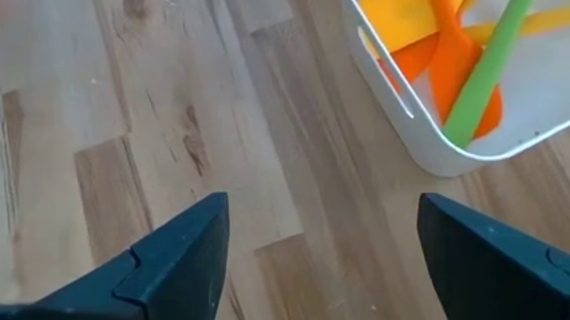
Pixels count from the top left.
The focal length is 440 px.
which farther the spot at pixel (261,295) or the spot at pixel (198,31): The spot at pixel (198,31).
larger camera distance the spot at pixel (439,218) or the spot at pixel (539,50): The spot at pixel (539,50).
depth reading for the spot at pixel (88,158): 294 mm.
